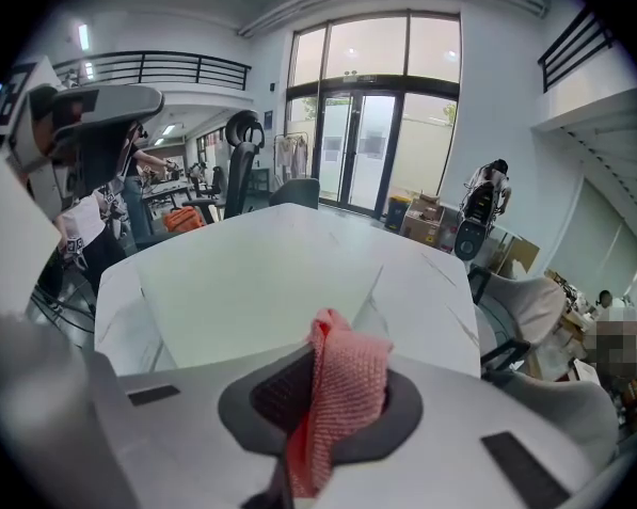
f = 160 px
Input: Work out how far point (213, 154) is from the camera's viewpoint. Roughly is fine. Answer in a sentence.
Output: The distance between the camera and point (213, 154) comes out to 14 feet.
Input: Could you estimate how much farther point (212, 164) is from the camera than point (408, 192)? Roughly is fine. Answer in a sentence.
Output: Depth-wise, point (212, 164) exceeds point (408, 192) by 6 feet.
Input: In this image, which is closer: point (400, 351) or point (380, 176)? Answer in a sentence.
Output: From the camera's viewpoint, the closer of point (400, 351) and point (380, 176) is point (400, 351).
Input: Depth estimate for point (305, 133), please. Roughly is fine. Answer in a sentence.
Output: The distance between the camera and point (305, 133) comes out to 9 feet.
Input: What depth would a depth sensor at the camera report for point (386, 131)? Roughly is fine. Answer in a sentence.
Output: The camera is separated from point (386, 131) by 8 feet.
